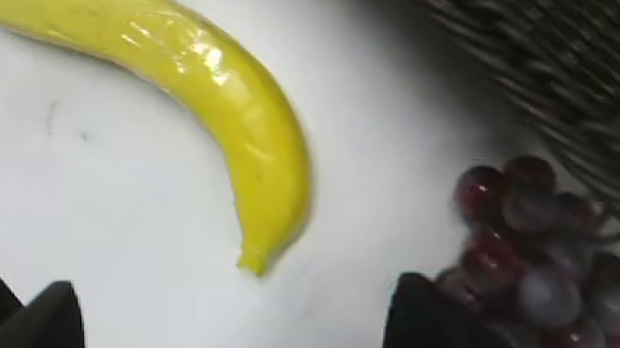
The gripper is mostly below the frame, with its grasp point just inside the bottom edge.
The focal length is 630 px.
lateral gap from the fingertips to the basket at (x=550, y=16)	right 5 inches
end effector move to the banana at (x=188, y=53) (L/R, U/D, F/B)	left 1 inch, up 1 inch, forward 6 inches
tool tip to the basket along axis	6 inches
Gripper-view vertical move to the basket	up
